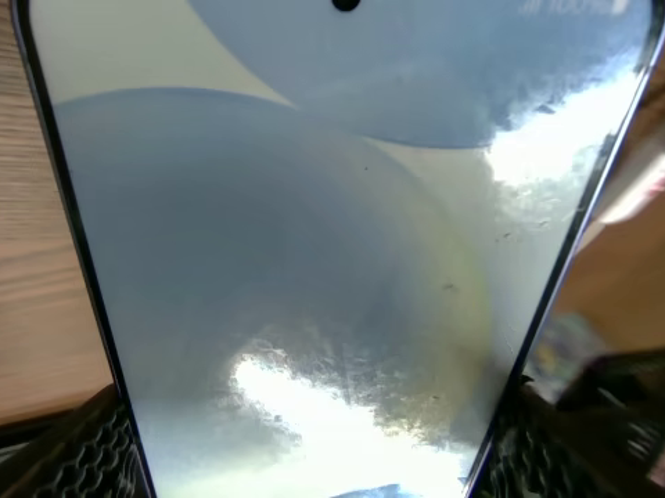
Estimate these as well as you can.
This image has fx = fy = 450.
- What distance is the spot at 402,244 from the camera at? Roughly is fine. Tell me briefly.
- 0.08 metres from the camera.
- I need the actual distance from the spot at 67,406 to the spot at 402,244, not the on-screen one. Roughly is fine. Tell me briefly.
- ~0.39 metres
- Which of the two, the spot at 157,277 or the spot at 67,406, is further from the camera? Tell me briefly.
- I think the spot at 67,406.
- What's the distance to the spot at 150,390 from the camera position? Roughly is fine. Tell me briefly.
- It's 0.08 metres away.
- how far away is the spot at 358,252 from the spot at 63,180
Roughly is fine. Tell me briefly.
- About 0.05 metres, straight-line.
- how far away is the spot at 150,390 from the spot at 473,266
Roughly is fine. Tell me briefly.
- They're about 0.06 metres apart.
